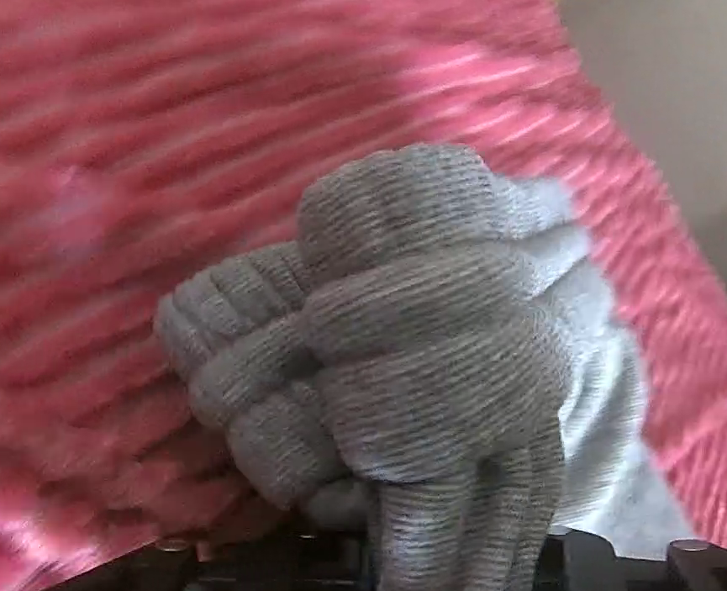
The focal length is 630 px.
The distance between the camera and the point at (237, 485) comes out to 12.5cm.
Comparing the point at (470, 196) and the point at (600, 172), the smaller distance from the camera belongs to the point at (470, 196).
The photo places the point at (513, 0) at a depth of 41.2cm.
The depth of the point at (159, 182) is 14.4cm.
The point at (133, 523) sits 10.9cm from the camera.
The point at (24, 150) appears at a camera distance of 12.3cm.
